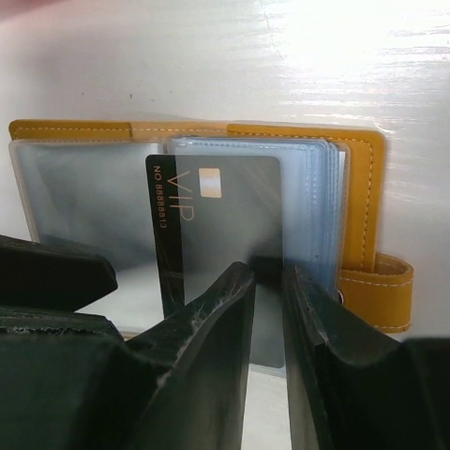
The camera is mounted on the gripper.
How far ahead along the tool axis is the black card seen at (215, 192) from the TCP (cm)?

About 2.5 cm

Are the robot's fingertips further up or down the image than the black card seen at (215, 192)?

Down

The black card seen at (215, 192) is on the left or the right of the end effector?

Left

